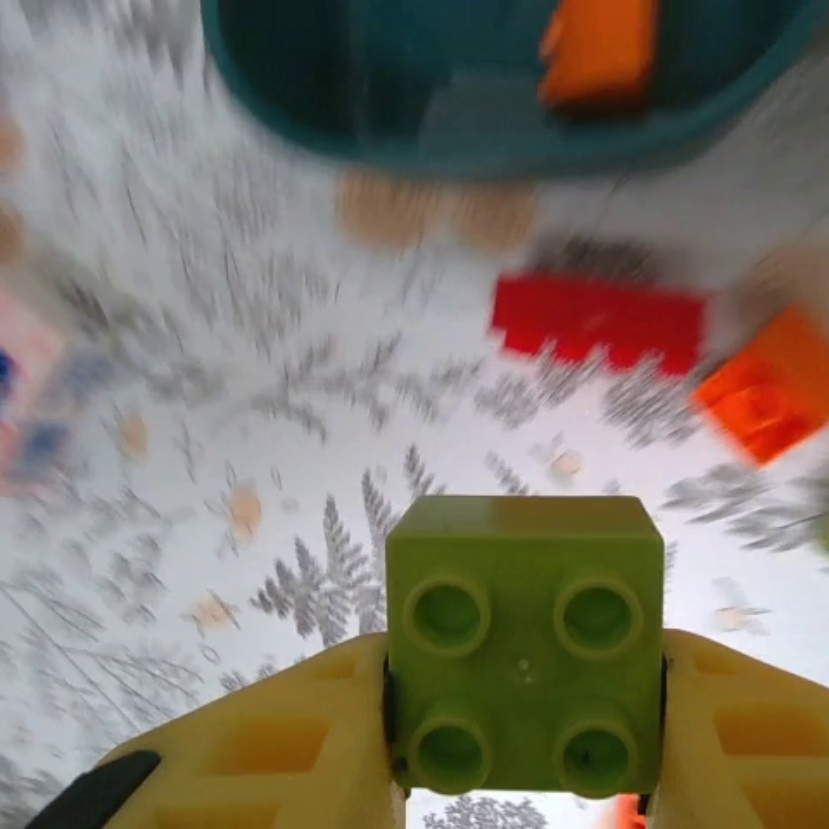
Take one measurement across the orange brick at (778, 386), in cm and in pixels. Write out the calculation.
True size ≈ 3.0 cm
Opposite edges: (742, 349), (818, 427)
Size in the image = √((818 − 742)² + (427 − 349)²) = 109 px
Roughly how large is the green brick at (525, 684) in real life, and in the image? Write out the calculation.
True size ≈ 3.4 cm
Opposite edges: (525, 498), (525, 790)
Size in the image = 790 − 498 = 292 px
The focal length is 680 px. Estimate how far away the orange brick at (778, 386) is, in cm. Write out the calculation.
Depth = focal length × true size / size in the image = 680 × 3.0 / 109 = 18.7 cm
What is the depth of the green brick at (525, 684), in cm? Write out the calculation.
Depth = focal length × true size / size in the image = 680 × 3.4 / 292 = 7.9 cm
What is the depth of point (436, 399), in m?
0.241
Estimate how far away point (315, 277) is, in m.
0.250
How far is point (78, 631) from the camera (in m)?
0.277
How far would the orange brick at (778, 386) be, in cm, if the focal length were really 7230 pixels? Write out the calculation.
Depth = focal length × true size / size in the image = 7230 × 3.0 / 109 = 199.0 cm
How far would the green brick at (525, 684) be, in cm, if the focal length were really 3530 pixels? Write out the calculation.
Depth = focal length × true size / size in the image = 3530 × 3.4 / 292 = 41.1 cm
